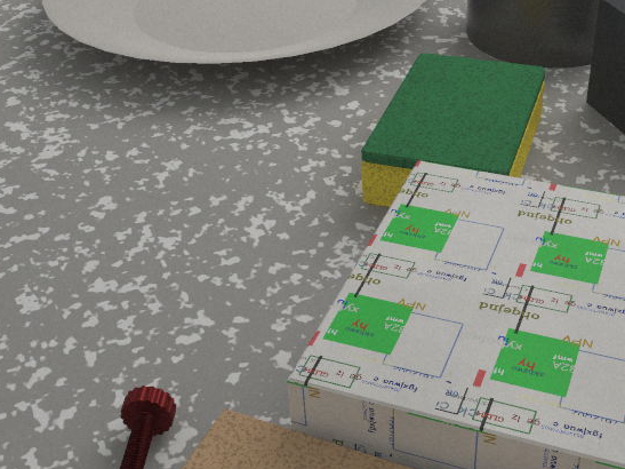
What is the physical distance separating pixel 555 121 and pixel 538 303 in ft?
0.75

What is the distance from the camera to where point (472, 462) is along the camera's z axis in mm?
285

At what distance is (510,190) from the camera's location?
0.37m

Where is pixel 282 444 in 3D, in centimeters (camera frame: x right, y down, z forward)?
(-0.9, 6.5, 30.1)

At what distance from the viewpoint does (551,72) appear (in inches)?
22.28

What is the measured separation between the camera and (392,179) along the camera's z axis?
17.84 inches

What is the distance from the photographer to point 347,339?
309mm

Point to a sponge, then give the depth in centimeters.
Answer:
[454,121], 46.8 centimeters

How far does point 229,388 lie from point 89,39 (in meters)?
0.29

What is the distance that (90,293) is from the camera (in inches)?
16.83

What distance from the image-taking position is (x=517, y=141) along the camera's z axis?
451 millimetres

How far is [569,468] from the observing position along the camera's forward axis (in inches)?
10.65

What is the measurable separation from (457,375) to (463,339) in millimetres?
16

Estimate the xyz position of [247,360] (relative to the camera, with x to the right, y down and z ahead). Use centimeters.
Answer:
(-2.6, 5.0, 38.8)

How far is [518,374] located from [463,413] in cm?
2.4

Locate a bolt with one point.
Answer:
[144, 423]
